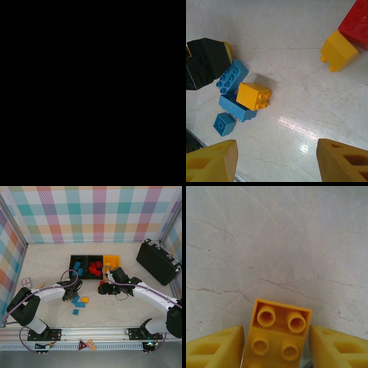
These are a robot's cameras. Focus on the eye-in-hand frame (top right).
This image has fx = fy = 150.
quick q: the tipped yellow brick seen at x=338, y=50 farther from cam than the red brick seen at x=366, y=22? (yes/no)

yes

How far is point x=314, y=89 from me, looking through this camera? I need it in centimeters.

About 20 cm.

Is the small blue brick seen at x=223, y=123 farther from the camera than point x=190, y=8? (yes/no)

no

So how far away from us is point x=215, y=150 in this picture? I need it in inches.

The depth is 3 in.

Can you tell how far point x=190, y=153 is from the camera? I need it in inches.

3 in, roughly.

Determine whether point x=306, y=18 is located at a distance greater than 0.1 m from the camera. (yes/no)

yes

